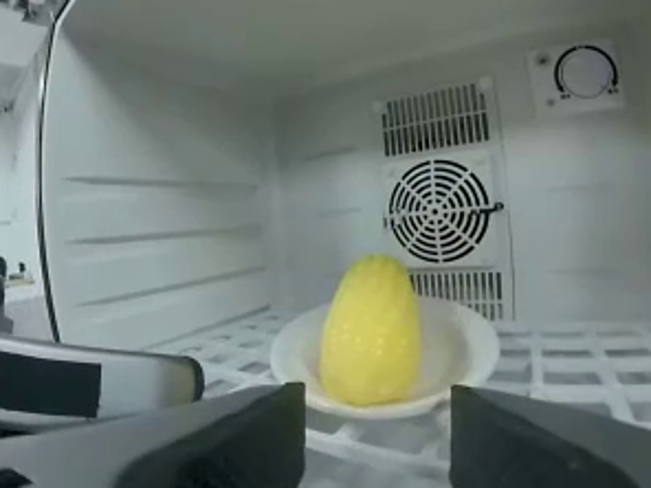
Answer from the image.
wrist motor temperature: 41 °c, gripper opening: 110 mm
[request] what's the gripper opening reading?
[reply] the gripper opening reads 110 mm.
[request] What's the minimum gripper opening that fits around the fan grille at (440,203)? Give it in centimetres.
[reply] 8
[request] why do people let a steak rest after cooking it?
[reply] resting lets the juices settle back into the meat so fewer run out when you cut it.
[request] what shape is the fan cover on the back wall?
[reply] the fan cover is round.
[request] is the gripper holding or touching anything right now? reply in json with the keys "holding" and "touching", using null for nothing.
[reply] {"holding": null, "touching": null}
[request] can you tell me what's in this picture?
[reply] a bumpy yellow object sits in a white dish on a white wire-style rack inside what looks like a fridge, with the gripper's dark fingers in front.
